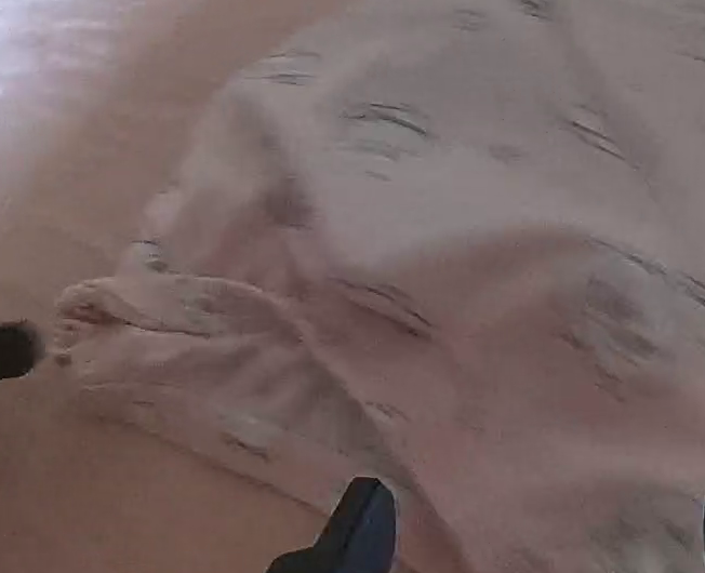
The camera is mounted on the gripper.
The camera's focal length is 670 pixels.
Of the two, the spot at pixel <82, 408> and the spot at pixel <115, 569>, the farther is the spot at pixel <82, 408>.
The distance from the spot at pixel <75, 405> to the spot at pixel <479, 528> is 174 millimeters.
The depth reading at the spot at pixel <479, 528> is 159 millimeters.
